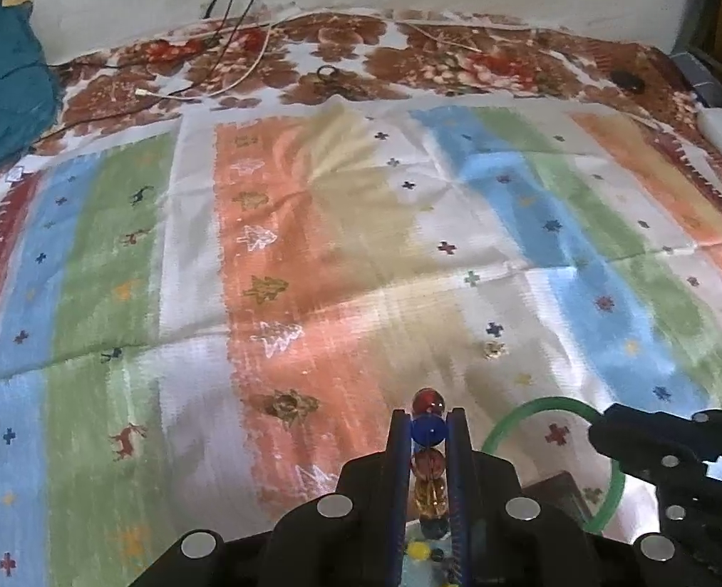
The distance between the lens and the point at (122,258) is 42 centimetres.
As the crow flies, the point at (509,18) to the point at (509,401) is 103 centimetres.
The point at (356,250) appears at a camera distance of 45 centimetres.
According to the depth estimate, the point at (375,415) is 33 centimetres from the camera.
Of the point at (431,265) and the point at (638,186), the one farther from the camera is the point at (638,186).
